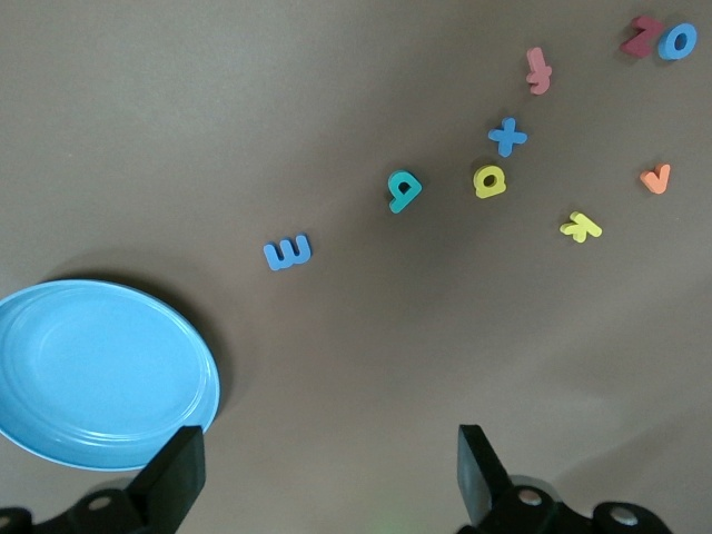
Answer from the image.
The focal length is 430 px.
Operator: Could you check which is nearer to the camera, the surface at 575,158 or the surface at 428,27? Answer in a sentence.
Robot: Weighing the surface at 575,158 against the surface at 428,27 for camera distance, the nearer is the surface at 428,27.
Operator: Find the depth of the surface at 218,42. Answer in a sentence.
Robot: The z-distance from the camera to the surface at 218,42 is 29.8 centimeters.
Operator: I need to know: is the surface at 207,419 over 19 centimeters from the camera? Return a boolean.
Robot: True
